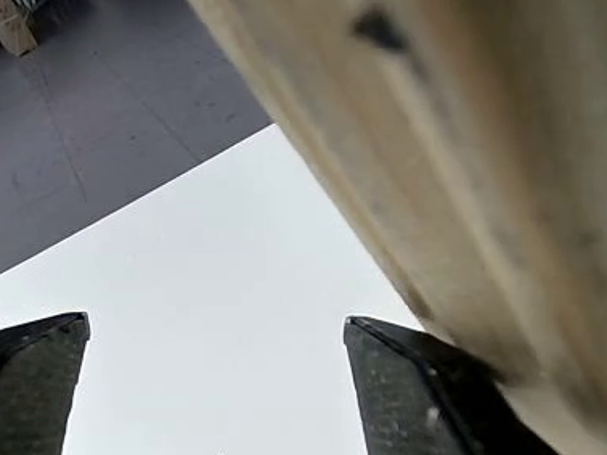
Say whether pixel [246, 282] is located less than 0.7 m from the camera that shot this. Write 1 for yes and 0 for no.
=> 1
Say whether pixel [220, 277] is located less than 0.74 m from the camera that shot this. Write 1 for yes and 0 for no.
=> 1
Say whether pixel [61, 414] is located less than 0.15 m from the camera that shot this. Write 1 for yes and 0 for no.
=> 1
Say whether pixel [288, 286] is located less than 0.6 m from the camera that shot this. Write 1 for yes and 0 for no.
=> 1
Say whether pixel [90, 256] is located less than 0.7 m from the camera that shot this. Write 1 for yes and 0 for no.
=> 1
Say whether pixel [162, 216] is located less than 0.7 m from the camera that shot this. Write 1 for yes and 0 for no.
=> 1
